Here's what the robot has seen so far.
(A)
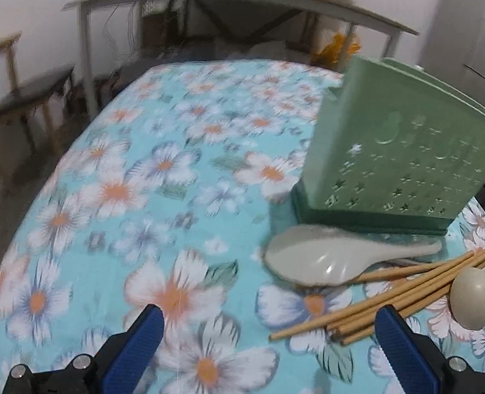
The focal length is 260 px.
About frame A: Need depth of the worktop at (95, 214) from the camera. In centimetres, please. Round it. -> 18
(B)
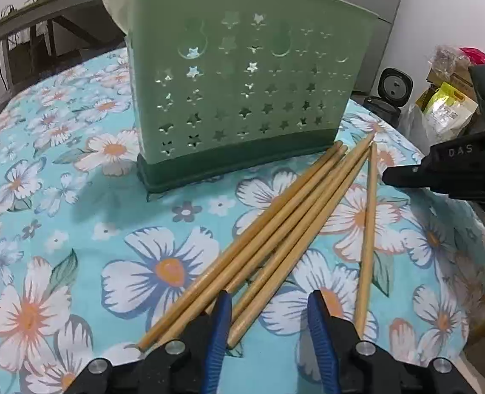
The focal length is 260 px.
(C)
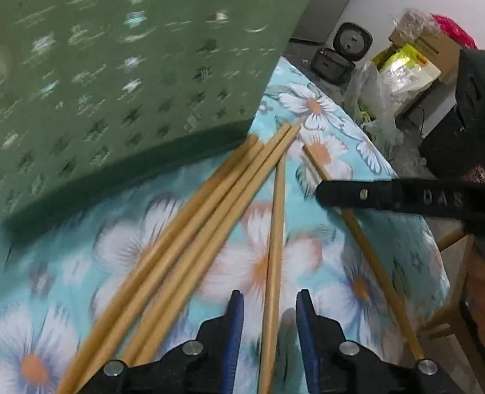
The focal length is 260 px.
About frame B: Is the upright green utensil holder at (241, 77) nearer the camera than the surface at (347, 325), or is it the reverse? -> surface at (347, 325)
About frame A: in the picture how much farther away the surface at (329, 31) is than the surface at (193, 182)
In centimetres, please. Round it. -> 132
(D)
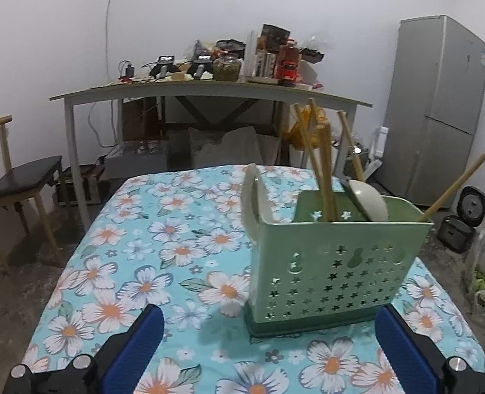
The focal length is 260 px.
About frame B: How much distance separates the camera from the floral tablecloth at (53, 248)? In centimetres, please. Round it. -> 13
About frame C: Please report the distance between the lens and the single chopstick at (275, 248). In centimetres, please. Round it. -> 14
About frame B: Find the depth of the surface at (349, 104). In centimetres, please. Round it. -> 32
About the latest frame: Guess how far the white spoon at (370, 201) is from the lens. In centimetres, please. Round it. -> 21
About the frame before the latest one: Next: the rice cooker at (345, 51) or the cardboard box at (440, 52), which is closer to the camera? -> cardboard box
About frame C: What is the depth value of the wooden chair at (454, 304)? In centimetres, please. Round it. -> 29
